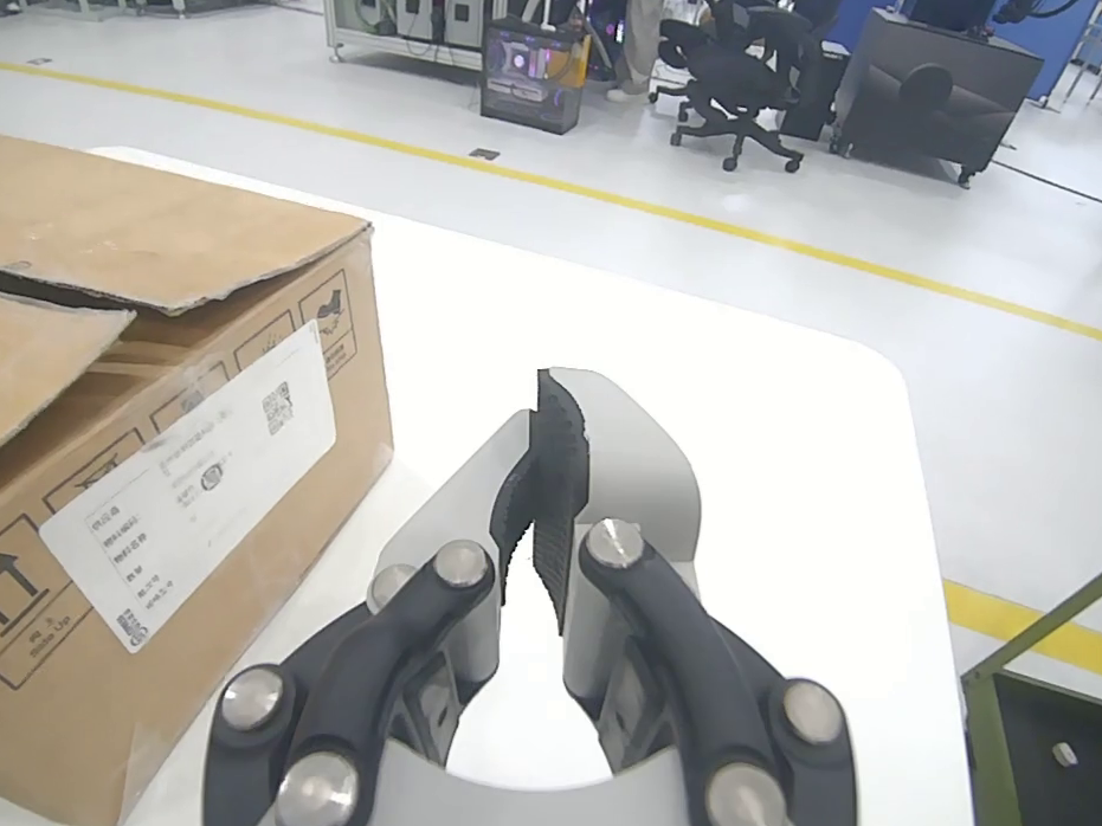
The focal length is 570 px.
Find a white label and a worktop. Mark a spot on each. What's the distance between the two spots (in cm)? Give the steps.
White label: at (187, 485), depth ≈ 20.9 cm
Worktop: at (755, 427), depth ≈ 44.9 cm
Difference in the image plane ≈ 30.2 cm
Depth difference = 44.9 − 20.9 = 24.0 cm
Distance = √(difference in the image plane² + depth difference²) = √(30.2² + 24.0²) = 38.6 cm
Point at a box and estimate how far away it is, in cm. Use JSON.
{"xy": [82, 402], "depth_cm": 17.3}
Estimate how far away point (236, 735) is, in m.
0.07
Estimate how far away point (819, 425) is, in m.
0.46
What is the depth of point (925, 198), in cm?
289.3
